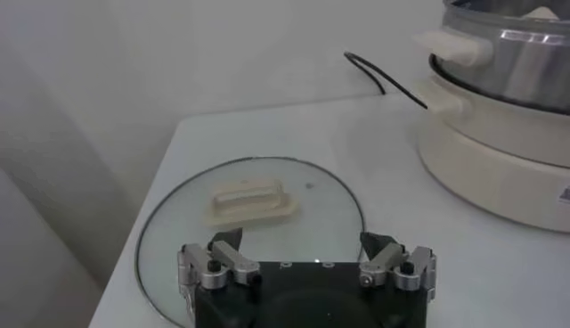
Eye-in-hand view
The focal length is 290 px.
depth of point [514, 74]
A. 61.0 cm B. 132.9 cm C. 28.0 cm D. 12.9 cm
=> C. 28.0 cm
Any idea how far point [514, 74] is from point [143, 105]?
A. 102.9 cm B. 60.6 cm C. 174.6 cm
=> B. 60.6 cm
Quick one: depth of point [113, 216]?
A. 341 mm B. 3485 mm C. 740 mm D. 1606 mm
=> C. 740 mm
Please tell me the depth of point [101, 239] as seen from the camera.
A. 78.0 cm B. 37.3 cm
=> A. 78.0 cm
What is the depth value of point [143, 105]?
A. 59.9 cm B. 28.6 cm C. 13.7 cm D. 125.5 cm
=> A. 59.9 cm
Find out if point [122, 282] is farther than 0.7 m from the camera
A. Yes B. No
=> B. No
